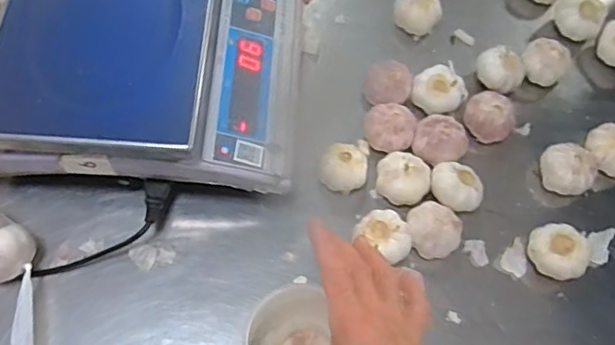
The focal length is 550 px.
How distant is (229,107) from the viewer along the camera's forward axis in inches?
22.48

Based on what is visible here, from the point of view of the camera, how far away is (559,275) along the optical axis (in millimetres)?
559

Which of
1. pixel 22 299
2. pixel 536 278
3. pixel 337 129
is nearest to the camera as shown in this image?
pixel 22 299

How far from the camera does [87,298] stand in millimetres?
538

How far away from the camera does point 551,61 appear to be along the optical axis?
67.9cm

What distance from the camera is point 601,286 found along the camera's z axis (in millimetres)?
588

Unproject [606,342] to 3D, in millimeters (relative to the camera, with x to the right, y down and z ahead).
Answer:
(307, 176, 566)

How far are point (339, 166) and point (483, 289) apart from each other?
0.652ft

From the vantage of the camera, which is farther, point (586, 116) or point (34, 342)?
point (586, 116)

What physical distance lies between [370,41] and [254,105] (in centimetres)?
20.7

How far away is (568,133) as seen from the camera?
0.680m

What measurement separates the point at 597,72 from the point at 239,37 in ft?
1.522

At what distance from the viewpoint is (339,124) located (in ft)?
2.135

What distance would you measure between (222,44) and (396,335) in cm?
37.2

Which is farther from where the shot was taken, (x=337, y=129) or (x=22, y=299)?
(x=337, y=129)

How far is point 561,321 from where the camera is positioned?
0.573 m

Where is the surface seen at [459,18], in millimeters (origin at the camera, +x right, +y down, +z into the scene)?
(196, -198, 742)

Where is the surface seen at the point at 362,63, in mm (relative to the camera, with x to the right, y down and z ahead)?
(66, -132, 693)

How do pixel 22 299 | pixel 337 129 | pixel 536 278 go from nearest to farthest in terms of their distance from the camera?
pixel 22 299, pixel 536 278, pixel 337 129

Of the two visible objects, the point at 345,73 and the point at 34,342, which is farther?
the point at 345,73

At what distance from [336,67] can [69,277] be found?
390 millimetres

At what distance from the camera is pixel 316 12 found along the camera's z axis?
731 millimetres

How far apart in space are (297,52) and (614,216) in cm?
40.0
